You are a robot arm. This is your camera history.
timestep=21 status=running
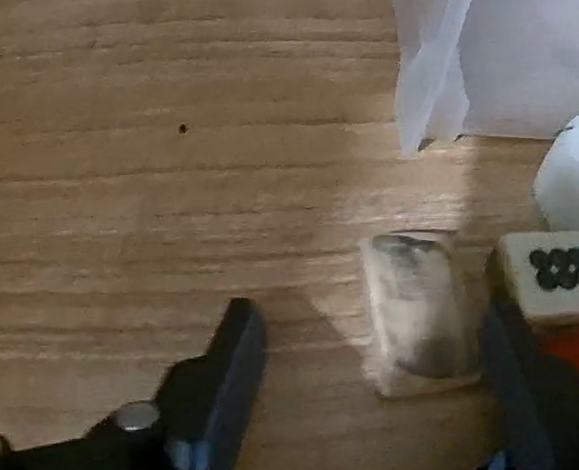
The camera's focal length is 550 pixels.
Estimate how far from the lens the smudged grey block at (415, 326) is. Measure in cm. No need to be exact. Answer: 13 centimetres
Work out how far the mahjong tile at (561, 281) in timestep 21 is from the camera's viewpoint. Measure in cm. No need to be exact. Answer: 12 centimetres
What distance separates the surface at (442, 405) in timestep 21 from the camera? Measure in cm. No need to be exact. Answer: 12 centimetres
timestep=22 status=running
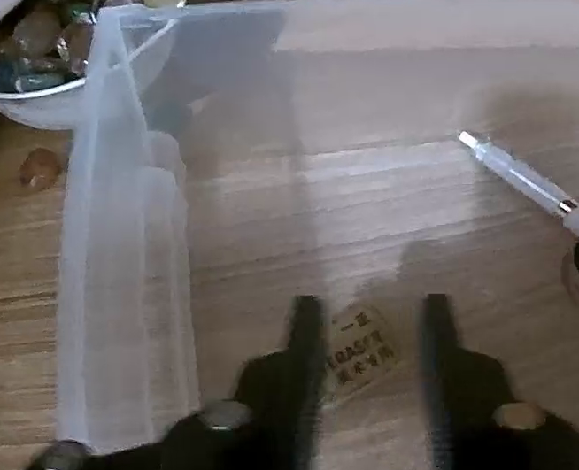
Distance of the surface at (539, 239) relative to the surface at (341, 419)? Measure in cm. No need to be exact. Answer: 11 centimetres
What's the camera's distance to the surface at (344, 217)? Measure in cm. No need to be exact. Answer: 21 centimetres
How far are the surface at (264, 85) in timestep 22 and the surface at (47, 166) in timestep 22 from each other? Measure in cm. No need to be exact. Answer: 10 centimetres
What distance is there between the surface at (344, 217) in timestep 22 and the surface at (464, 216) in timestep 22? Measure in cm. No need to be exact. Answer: 5 centimetres
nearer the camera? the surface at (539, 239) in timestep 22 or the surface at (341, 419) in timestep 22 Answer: the surface at (341, 419) in timestep 22
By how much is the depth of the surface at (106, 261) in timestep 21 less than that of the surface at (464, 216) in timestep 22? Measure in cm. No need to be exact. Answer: 7 centimetres
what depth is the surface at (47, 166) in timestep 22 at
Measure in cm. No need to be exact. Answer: 22 centimetres
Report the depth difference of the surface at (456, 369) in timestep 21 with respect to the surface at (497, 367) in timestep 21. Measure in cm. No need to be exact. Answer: 3 centimetres
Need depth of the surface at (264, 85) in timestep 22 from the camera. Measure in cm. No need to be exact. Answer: 19 centimetres
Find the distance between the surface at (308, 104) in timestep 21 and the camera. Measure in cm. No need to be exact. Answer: 17 centimetres
